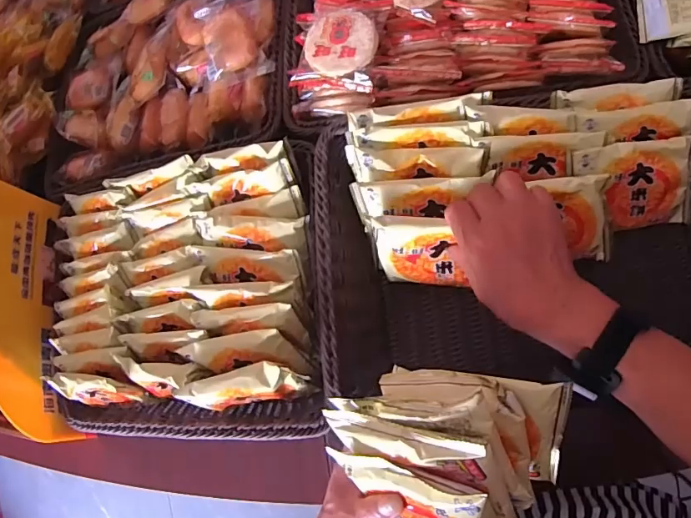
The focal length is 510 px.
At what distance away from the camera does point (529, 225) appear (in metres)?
0.349

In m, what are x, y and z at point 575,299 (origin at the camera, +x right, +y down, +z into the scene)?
(0.155, 0.029, 0.324)

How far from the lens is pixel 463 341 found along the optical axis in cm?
48.1

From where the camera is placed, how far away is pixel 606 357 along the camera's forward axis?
0.301 meters

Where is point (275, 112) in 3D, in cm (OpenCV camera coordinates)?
(-8.1, -15.6, 54.0)

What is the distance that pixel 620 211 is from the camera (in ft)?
1.383

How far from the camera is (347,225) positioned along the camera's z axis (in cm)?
48.3

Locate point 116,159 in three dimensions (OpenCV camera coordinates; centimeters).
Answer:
(-31.8, -12.6, 63.8)

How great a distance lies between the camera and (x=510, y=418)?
1.020 ft

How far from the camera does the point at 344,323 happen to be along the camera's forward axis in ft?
1.515

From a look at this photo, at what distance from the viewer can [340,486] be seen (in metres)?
0.353

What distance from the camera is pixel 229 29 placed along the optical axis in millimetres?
527
